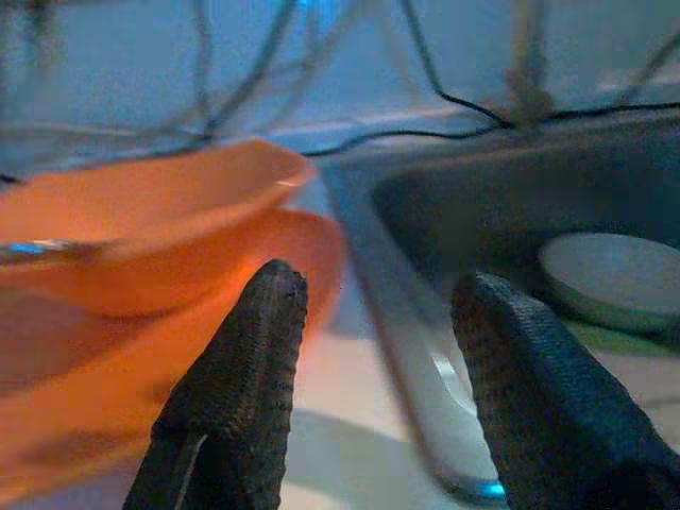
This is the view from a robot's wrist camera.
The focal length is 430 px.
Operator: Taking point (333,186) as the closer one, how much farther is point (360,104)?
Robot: ~4.0 inches
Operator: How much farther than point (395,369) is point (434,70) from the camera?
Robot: ~13.0 inches
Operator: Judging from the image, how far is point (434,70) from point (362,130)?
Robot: ~4.3 inches
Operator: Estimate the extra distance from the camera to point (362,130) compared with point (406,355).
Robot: ~13.5 inches
